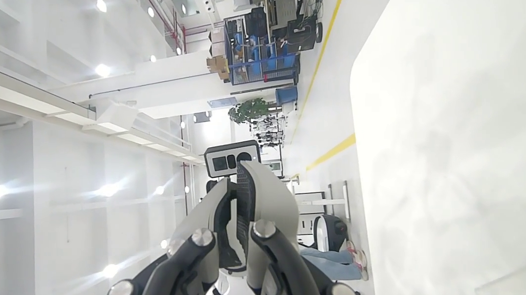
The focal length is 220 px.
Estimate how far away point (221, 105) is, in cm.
606.1
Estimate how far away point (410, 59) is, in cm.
29.1
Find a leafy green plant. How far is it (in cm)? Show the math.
Pixel: (251, 109)
Edges: (229, 118), (267, 103)
Apparent size = √((267 - 229)² + (118 - 103)²) = 41 px
True size ≈ 114.3 cm
Depth = focal length · true size / apparent size = 220 · 114.3 / 41 = 613.3 cm
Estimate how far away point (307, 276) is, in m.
0.073
